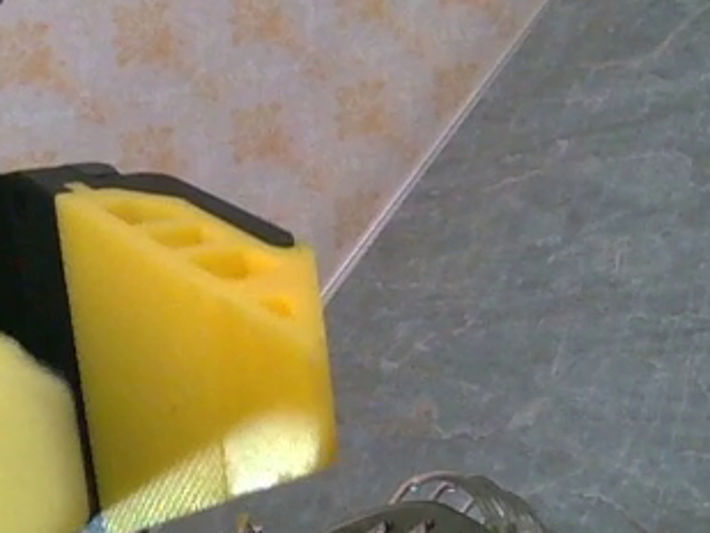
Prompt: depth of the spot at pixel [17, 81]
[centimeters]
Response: 64.9 centimeters.

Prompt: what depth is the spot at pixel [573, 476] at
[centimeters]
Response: 44.5 centimeters.

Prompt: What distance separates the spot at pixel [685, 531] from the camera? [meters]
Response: 0.389 meters.

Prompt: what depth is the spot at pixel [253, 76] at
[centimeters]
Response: 73.1 centimeters.

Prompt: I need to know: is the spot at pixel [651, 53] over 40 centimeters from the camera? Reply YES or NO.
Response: YES.

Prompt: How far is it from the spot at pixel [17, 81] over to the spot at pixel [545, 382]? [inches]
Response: 17.1 inches.

